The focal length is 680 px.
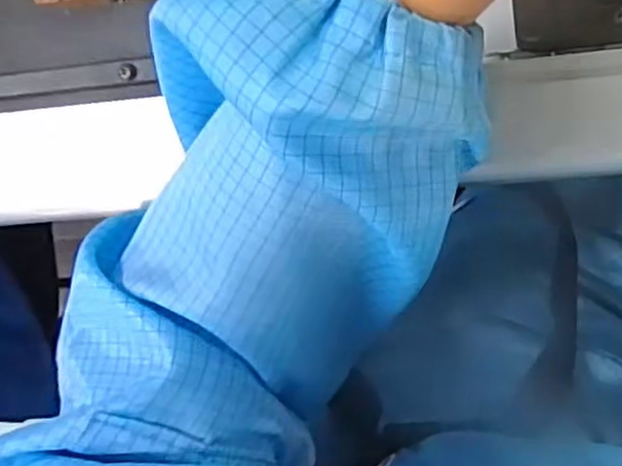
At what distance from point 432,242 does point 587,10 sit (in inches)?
4.58

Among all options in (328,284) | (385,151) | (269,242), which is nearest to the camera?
(385,151)

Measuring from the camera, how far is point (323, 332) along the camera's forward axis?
0.879 feet

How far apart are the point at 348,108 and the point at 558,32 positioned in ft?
0.408

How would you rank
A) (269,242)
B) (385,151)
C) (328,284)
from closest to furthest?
(385,151), (269,242), (328,284)

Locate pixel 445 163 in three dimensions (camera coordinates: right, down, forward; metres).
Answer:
(0.044, -0.022, 0.209)

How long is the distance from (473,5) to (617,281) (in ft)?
0.975

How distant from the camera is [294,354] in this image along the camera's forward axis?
10.07 inches

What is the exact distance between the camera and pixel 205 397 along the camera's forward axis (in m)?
0.241

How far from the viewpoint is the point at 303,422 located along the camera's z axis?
0.292 meters

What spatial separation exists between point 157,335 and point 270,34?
0.112 m

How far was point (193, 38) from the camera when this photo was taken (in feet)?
0.600

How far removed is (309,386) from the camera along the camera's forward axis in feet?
0.945

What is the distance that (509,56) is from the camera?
0.853 ft

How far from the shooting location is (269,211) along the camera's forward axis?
21.4 centimetres

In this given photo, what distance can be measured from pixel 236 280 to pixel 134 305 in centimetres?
4.0

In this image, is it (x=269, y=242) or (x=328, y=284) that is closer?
(x=269, y=242)

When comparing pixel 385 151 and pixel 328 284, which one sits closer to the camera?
pixel 385 151

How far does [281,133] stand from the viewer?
18.2 cm

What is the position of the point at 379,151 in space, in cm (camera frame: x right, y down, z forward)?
(2.1, -2.4, 19.6)

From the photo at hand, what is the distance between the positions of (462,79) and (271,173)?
65 mm

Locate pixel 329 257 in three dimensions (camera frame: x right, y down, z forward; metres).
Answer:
(0.008, 0.007, 0.234)
